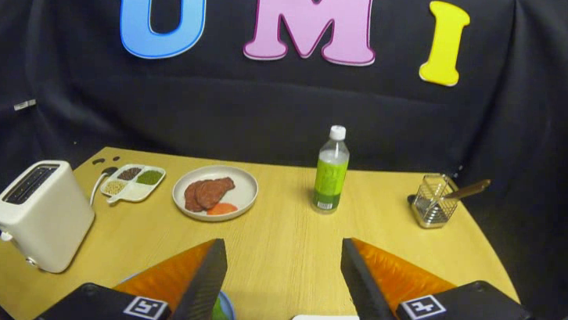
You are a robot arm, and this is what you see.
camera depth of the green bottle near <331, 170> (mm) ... 497
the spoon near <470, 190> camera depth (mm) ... 446
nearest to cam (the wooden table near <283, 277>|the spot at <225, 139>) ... wooden table near <283, 277>
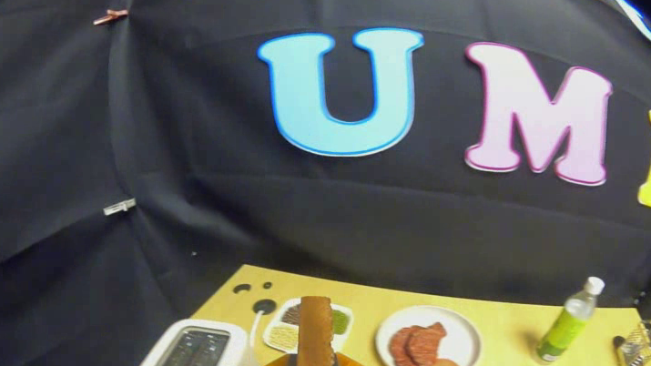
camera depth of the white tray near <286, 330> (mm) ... 499
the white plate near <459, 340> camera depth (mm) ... 459
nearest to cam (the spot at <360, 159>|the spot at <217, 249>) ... spot at <360, 159>
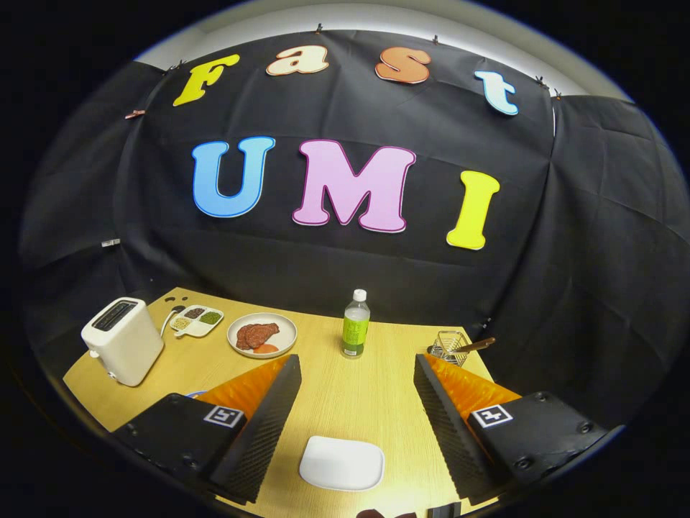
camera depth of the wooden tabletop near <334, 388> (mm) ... 465
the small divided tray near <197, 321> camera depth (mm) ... 623
